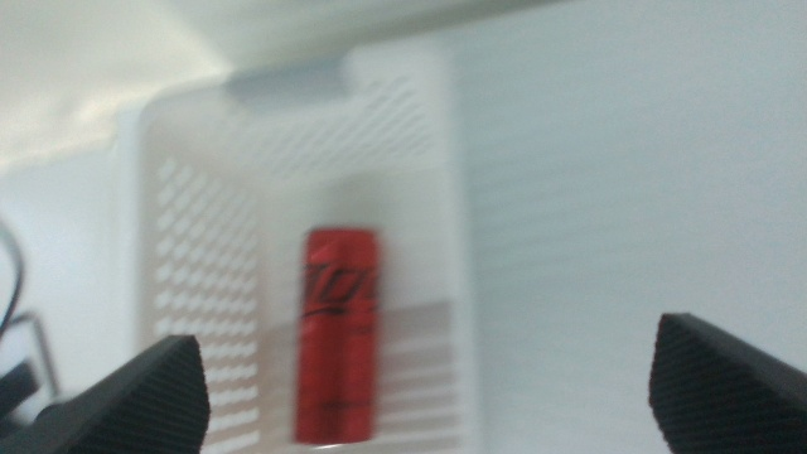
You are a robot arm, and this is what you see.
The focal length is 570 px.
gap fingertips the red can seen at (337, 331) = 25.1 centimetres.
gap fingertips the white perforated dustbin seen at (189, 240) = 27.0 centimetres.
